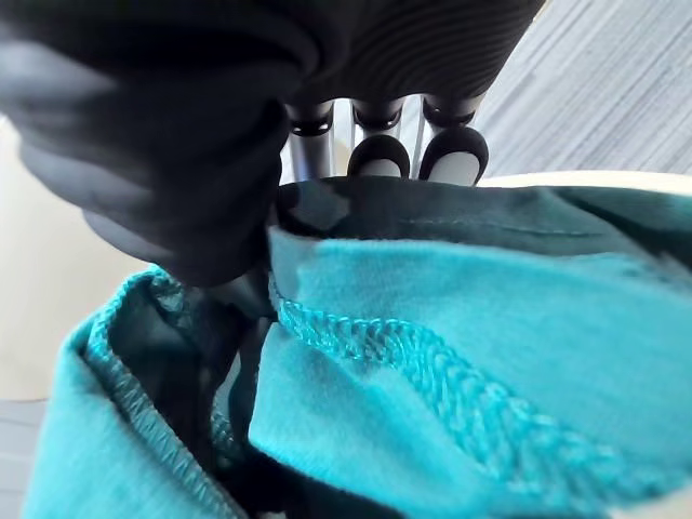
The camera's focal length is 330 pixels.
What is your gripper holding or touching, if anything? A teal piece of fabric.
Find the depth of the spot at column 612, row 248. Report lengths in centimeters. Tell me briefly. 6.7 cm from the camera.
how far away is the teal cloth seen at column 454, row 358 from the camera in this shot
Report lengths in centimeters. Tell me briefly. Maybe 6.0 cm.
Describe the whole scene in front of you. A bunched-up teal fabric with visible stitched seams fills much of the lower view, with a dark gripper part pressed up against it. Behind it is a pale, cream-coloured surface, and a grey streaked surface shows at the upper right. A few narrow parts with dark and light sections show near the top.
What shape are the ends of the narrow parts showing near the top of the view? Two of them have rounded ends with dark rims and lighter centres.
